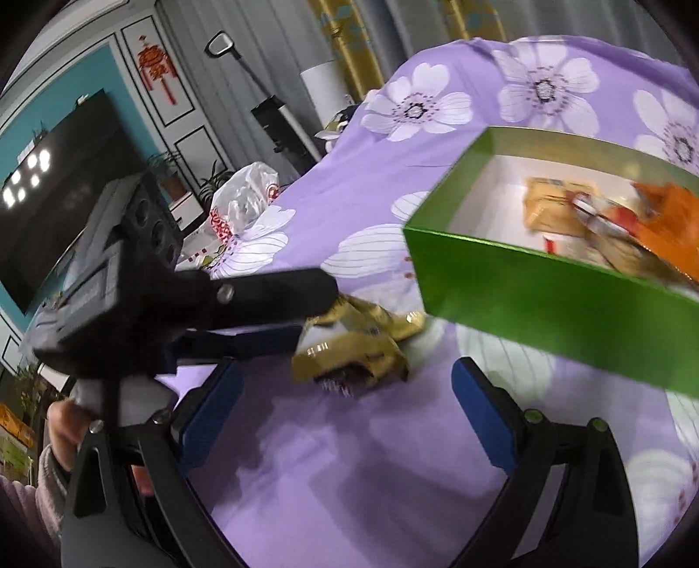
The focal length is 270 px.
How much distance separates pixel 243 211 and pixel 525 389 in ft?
2.466

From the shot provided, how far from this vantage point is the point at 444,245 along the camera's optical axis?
122mm

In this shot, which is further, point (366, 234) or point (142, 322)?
point (366, 234)

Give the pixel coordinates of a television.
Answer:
(57, 193)

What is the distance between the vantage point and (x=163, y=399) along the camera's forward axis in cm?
10.7

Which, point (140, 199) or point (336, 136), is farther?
point (336, 136)

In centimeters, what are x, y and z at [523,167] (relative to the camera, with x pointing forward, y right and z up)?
(22.0, 18.2, 12.5)

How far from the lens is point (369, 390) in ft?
0.494

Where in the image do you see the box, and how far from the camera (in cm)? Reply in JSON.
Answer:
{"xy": [545, 297], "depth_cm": 10.0}

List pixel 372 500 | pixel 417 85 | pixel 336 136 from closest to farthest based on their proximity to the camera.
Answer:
pixel 372 500 < pixel 417 85 < pixel 336 136

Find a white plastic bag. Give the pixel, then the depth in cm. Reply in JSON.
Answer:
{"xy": [243, 201], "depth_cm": 68.9}

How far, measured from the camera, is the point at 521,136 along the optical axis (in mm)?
198

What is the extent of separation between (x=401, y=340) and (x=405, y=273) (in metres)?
0.061

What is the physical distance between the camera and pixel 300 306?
8.8 cm

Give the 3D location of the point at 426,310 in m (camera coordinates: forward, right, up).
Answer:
(0.175, 0.050, -0.017)

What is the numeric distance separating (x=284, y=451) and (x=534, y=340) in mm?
158

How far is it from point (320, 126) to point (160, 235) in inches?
53.47

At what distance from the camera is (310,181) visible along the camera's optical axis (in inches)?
16.57

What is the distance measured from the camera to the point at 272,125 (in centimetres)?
107.5

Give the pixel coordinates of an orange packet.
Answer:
(667, 223)

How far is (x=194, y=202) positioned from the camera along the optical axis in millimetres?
1731
